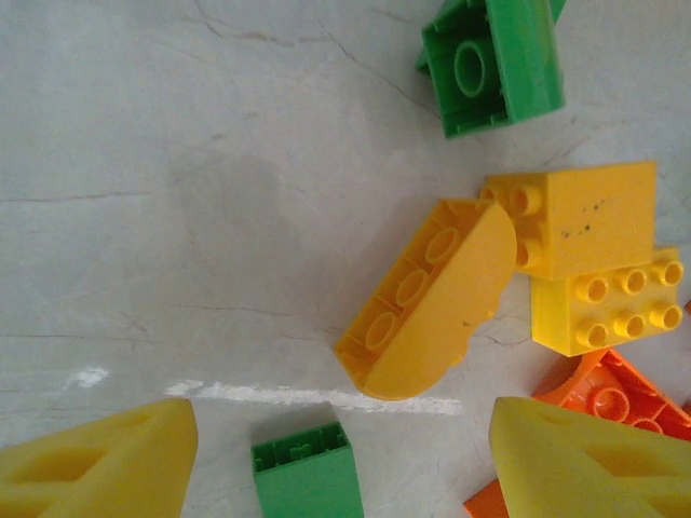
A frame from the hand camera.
### I want a half-size crop that excludes the yellow lego located at (586, 220). Which half do I discard, left or right? Return JSON.
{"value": "right"}

### Does a tool sliding straight from the yellow lego located at (586, 220) to the green lego located at (306, 475) move toward the image's right edge? Return JSON.
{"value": "no"}

### When the wrist drifts left in the image from above the yellow two-by-three plastic brick located at (584, 313), is it going toward or away from the green lego located at (306, 475)? Return JSON.
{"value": "toward"}

### To hold on to the yellow two-by-three plastic brick located at (584, 313) for as long as possible while panning, which way should the camera go, left or right? Return JSON.
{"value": "right"}

